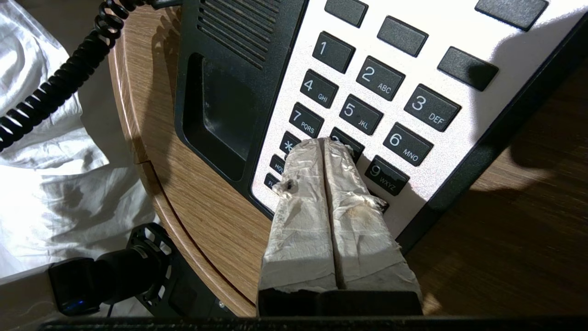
1. How long is the keys at its longest point (millimeters)? Roughly is fine.
14 mm
2. What's the distance to the keys from the camera position (millimeters)? Roughly is fine.
100 mm
